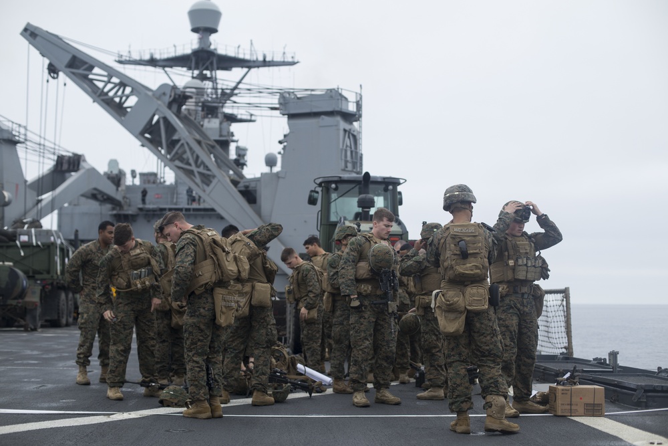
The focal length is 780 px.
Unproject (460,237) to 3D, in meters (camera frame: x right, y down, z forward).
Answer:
(1.04, 0.12, 6.42)

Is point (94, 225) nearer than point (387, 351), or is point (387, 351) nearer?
point (387, 351)

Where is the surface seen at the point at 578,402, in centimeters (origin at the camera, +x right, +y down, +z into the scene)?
(215, 157, 686)

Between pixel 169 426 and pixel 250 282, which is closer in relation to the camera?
pixel 169 426

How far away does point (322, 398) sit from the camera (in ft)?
27.1

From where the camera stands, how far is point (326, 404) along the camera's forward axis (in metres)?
7.80

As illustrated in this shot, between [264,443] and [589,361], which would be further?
[589,361]

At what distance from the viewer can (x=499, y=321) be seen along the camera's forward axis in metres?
7.10

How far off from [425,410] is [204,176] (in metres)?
24.0

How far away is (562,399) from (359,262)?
233cm

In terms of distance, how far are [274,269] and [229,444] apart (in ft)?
8.69

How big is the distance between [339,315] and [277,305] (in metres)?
4.42

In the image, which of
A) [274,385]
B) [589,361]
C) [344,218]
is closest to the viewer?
[274,385]

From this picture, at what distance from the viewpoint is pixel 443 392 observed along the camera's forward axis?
8.36 meters

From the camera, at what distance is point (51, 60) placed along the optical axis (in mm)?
30672

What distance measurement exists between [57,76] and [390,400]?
2703 cm

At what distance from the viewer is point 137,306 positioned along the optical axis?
27.2 feet

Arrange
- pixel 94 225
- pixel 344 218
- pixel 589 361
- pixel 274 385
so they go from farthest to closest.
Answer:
pixel 94 225 → pixel 344 218 → pixel 589 361 → pixel 274 385

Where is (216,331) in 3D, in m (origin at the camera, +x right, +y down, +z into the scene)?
(-1.05, 0.97, 6.97)

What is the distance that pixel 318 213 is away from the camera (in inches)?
562

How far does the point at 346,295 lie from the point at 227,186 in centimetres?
2224

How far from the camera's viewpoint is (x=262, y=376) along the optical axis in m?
7.75

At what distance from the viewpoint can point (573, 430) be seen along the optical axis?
20.3 ft
